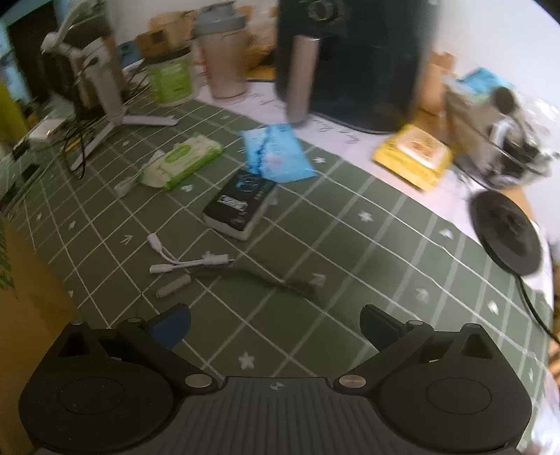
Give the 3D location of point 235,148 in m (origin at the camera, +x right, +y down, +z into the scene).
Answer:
(-0.058, -0.135, 0.353)

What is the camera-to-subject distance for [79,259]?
252 mm

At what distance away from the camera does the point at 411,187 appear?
12.30 inches

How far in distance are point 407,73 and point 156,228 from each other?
1.293ft

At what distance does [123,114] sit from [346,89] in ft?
1.268

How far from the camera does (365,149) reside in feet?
1.164

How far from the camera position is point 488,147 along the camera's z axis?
25.2 centimetres

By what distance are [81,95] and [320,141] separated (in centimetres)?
54.7

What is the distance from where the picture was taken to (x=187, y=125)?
0.396 meters

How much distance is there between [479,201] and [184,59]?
54.8 centimetres

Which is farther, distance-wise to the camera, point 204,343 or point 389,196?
point 389,196

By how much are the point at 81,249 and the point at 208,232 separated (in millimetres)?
171

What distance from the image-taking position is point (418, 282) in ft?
0.777

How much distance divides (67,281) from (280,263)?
0.824ft

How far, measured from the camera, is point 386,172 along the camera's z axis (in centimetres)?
32.6

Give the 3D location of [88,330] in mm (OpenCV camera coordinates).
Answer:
(-67, 31, 73)

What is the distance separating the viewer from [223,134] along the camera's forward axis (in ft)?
1.230

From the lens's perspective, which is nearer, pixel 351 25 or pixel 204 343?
pixel 204 343

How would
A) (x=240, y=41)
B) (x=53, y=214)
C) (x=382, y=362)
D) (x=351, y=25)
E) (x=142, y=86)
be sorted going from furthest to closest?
(x=142, y=86)
(x=240, y=41)
(x=53, y=214)
(x=351, y=25)
(x=382, y=362)

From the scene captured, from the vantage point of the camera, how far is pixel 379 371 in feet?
0.197

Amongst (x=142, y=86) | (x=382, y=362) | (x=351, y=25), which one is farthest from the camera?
(x=142, y=86)

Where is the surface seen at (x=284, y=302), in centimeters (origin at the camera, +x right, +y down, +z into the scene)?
(0.7, 5.2, 22.8)

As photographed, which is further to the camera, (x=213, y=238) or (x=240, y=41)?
(x=240, y=41)
